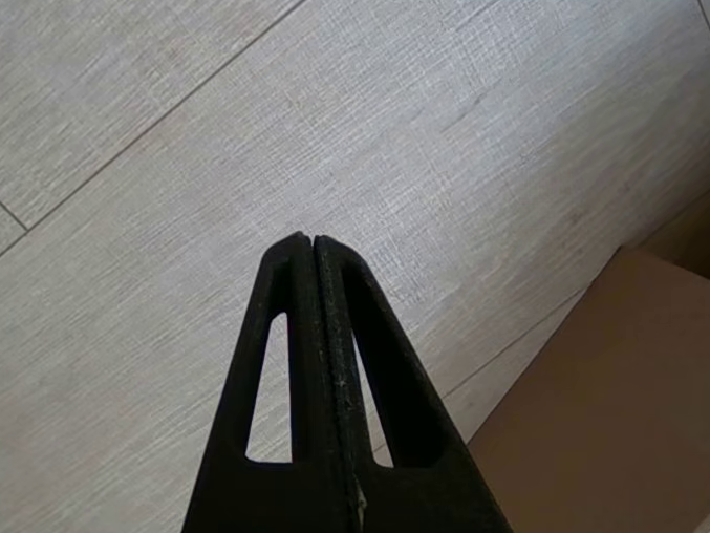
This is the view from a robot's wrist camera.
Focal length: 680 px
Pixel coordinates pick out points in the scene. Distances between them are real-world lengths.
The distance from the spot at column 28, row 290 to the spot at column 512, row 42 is 24.7 cm.
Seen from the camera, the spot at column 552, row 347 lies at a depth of 39.1 cm.
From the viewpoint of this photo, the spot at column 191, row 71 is 28.5 cm away.
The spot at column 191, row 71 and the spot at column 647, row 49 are 21.7 cm apart.
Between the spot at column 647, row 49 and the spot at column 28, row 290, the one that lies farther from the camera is the spot at column 647, row 49.
